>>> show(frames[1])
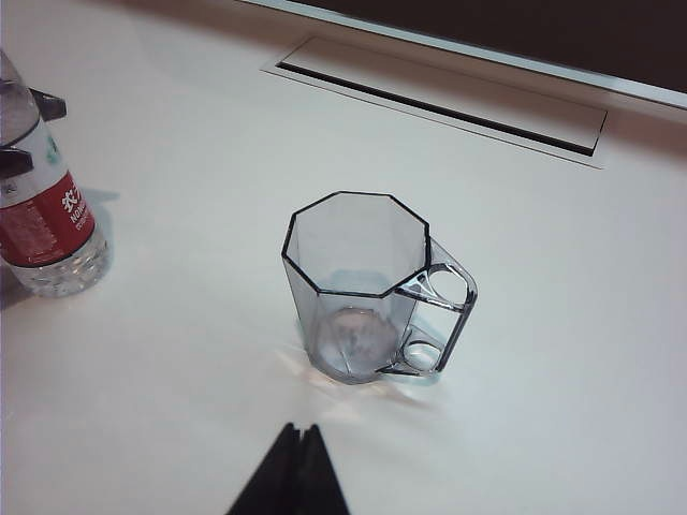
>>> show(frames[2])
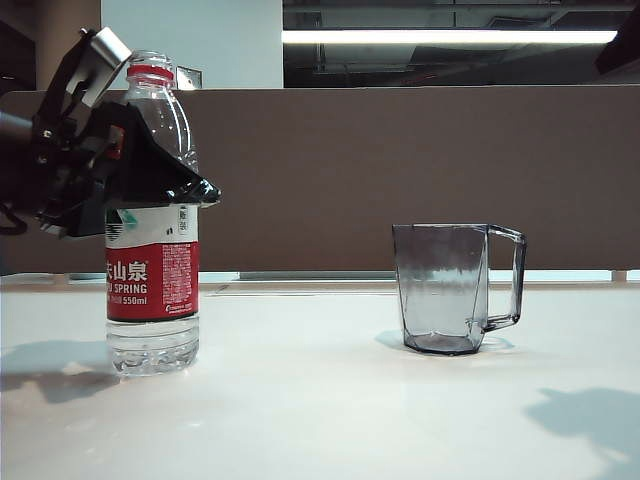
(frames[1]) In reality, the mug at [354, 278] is 0.091 metres wide.
